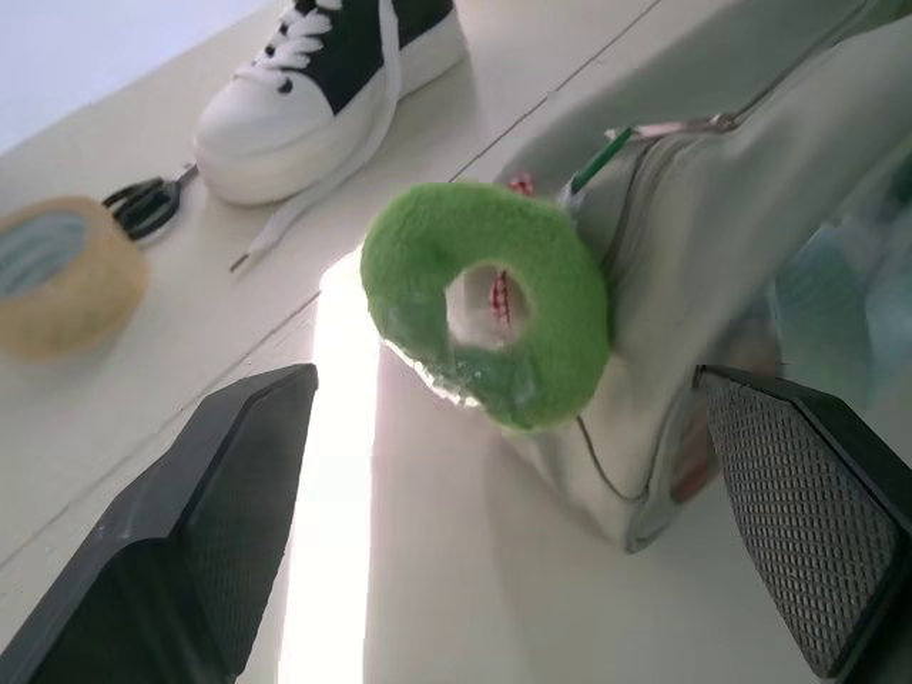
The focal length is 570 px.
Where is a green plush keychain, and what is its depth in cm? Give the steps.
Pixel: (445, 228)
Edge pixels: (376, 222), (605, 361)
Size in pixels = √((605 − 376)² + (361 − 222)²) = 268 px
Real size ≈ 6.8 cm
Distance from the camera = focal length × real size / size in pixels = 570 × 6.8 / 268 = 14.5 cm
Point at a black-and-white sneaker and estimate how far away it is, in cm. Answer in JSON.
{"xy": [299, 110], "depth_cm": 36.8}
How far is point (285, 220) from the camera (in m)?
0.38
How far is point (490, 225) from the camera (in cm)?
13.6
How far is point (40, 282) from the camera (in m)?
0.34
